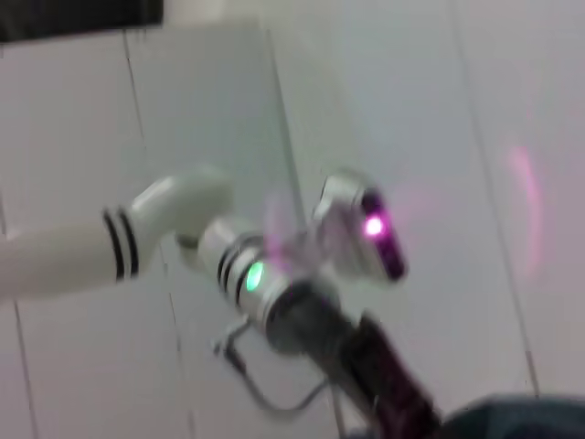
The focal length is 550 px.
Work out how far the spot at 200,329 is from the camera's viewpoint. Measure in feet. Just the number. 3.9
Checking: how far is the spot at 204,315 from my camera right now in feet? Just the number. 3.9
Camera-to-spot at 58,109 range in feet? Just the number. 4.0
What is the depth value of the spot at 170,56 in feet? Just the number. 4.2
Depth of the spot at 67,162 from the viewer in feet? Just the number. 4.1
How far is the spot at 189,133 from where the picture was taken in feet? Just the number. 4.2
